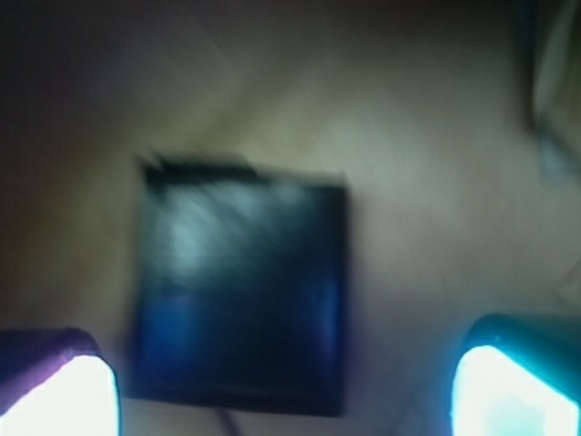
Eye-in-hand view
Input: Please determine how far apart the black box at (241, 286) and the point at (327, 72) are.
[A] 0.053 metres
[B] 0.033 metres
Output: [A]
Input: Please determine how far apart the point at (196, 138) and the point at (122, 197) are.
[A] 0.046 metres
[B] 0.023 metres
[C] 0.006 metres
[D] 0.011 metres
Output: [B]
Input: Please determine how far apart the point at (125, 293) and the point at (334, 184) are.
[A] 0.056 metres
[B] 0.036 metres
[C] 0.085 metres
Output: [A]
Input: Please determine how far apart the point at (375, 91) and the point at (380, 78) are. [m]
Output: 0.003 metres
Input: Estimate depth: the point at (380, 78).
[A] 0.026 metres
[B] 0.051 metres
[C] 0.100 metres
[D] 0.013 metres
Output: [C]
Input: From this vantage point, how far off is the black box at (241, 286)?
[A] 0.094 metres
[B] 0.181 metres
Output: [A]
